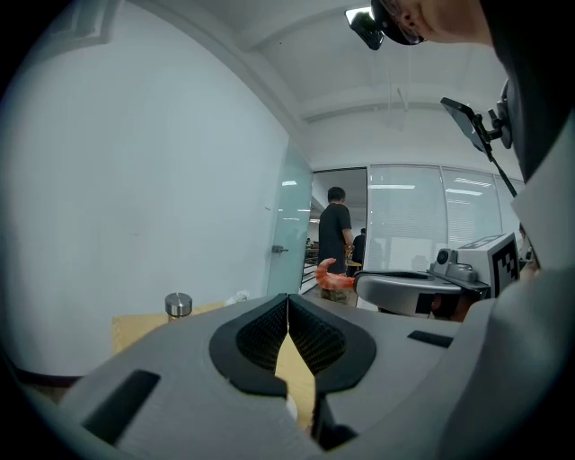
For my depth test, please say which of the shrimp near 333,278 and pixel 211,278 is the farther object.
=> pixel 211,278
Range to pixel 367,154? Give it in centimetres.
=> 172.3
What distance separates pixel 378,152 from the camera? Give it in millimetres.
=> 1643
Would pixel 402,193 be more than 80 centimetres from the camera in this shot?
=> yes
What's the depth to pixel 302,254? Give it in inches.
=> 76.3
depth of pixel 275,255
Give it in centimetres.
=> 140.0
